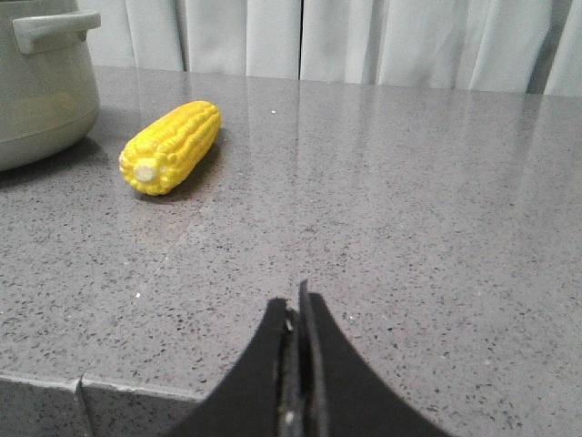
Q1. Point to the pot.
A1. (41, 86)

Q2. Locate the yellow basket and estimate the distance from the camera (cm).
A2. Yellow basket not found

